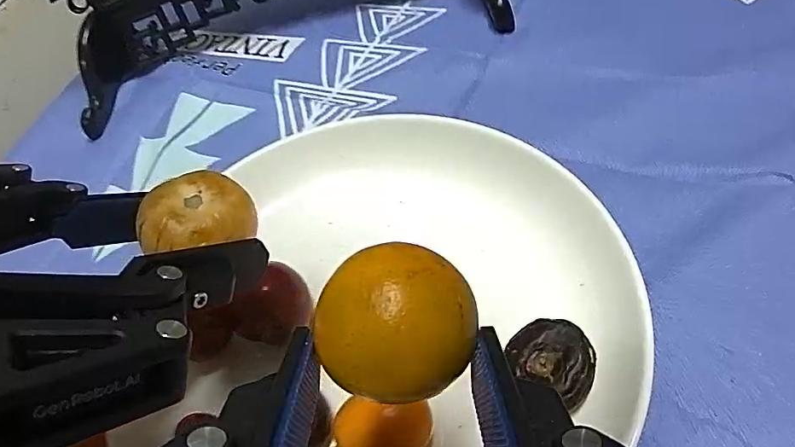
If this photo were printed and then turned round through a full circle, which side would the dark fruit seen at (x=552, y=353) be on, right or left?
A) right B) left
A) right
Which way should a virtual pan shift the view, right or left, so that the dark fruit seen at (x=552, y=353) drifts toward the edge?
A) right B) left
B) left
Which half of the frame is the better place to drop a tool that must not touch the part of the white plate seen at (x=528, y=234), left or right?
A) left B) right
A) left
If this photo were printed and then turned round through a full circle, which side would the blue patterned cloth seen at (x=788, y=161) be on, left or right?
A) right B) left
A) right
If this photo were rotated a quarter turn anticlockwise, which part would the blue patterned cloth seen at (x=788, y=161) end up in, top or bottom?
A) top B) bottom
A) top
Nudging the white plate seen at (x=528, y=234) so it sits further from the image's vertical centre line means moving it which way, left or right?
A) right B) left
A) right
